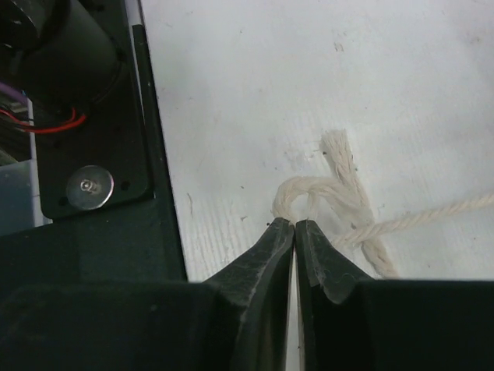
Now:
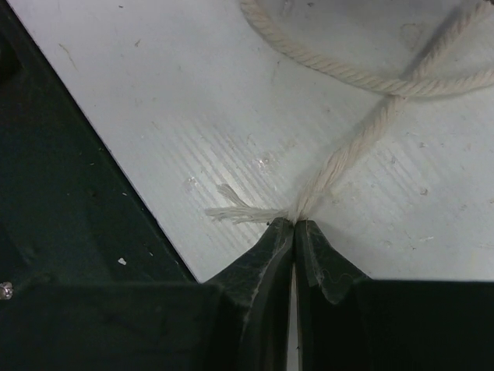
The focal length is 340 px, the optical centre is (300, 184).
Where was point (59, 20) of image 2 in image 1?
[194, 176]
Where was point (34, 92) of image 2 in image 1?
[154, 219]
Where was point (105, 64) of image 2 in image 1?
[214, 222]
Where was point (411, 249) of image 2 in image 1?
out of view
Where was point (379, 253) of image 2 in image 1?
out of view
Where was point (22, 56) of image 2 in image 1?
[157, 189]
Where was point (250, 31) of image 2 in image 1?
hidden
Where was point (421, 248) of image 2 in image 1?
out of view
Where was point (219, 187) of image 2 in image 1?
hidden
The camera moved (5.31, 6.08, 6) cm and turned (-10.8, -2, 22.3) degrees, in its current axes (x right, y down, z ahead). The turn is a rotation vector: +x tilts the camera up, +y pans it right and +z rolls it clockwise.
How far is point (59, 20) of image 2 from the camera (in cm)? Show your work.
Same point in image 1: (194, 176)
Lens distortion: small
Corrected for the turn = (194, 176) rotated by (10.8, 2, -22.3) degrees = (198, 152)
Parallax in x = 198 - 59 = 139 px
Pixels from centre = 198 - 300 = -102 px
Depth = (focal length * move right - pixels from centre * move ahead) / parallax = (340 * 5.31 - (-102) * 6) / 139 = (1805.4 - (-612)) / 139 = 2417.4 / 139 = 17.4 cm
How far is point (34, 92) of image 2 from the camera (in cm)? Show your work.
Same point in image 1: (154, 219)
Lens distortion: small
Corrected for the turn = (154, 219) rotated by (10.8, 2, -22.3) degrees = (181, 205)
Parallax in x = 181 - 34 = 147 px
Pixels from centre = 181 - 300 = -119 px
Depth = (focal length * move right - pixels from centre * move ahead) / parallax = (340 * 5.31 - (-119) * 6) / 147 = (1805.4 - (-714)) / 147 = 2519.4 / 147 = 17.1 cm
